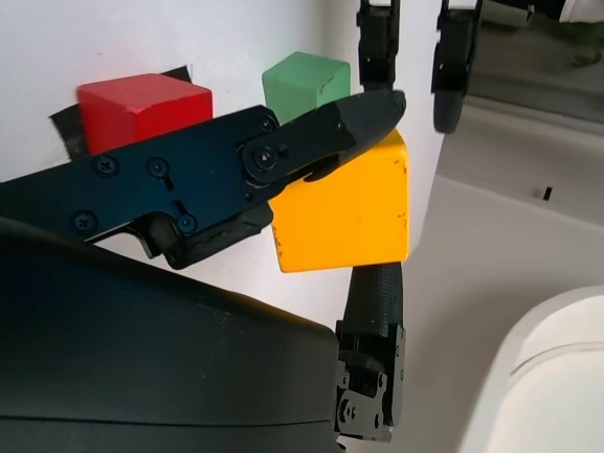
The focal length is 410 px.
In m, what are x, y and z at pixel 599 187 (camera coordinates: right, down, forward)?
(1.358, -0.177, 1.859)

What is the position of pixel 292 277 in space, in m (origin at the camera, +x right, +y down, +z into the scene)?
(-0.011, 0.062, 0.497)

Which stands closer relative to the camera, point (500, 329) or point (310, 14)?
point (310, 14)

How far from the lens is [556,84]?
2.459 metres

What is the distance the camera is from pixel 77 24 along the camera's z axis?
186 mm

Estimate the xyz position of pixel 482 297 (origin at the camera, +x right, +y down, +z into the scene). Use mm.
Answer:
(484, 192, 1101)

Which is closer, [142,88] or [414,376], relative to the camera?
[142,88]

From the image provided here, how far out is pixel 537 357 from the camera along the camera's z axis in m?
0.981

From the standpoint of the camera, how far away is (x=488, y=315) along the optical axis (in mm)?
1066

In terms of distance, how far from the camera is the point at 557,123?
7.605 ft

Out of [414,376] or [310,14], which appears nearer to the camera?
[310,14]

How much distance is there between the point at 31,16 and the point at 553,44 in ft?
9.361

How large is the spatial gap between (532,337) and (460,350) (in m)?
0.168

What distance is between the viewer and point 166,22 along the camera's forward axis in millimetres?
223

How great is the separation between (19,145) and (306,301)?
429 mm

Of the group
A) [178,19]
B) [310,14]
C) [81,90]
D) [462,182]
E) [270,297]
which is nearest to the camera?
[81,90]

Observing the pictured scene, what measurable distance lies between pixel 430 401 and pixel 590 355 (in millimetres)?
419

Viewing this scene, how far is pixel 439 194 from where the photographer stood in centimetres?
137.9

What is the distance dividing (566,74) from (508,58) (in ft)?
1.130

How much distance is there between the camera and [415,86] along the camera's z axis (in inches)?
23.90

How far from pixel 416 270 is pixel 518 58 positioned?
202.3 centimetres

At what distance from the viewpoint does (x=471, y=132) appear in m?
2.232

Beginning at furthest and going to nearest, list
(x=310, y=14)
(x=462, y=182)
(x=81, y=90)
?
(x=462, y=182)
(x=310, y=14)
(x=81, y=90)
